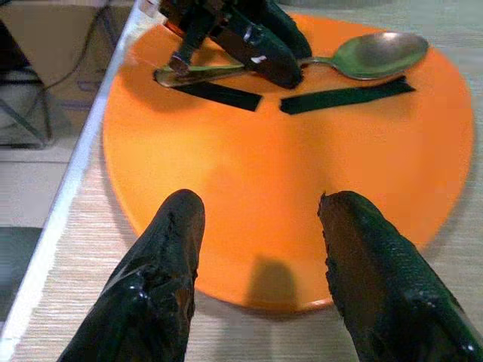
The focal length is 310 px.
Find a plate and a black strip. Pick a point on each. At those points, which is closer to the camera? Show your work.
Plate: at (260, 167), depth ≈ 16.9 cm
Black strip: at (303, 103), depth ≈ 19.8 cm
Depths: 16.9 < 19.8
Closer to the camera: plate
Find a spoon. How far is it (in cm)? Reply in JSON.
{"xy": [378, 56], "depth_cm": 21.3}
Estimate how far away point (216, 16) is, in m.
0.181
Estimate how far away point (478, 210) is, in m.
0.151
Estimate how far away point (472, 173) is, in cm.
16.3
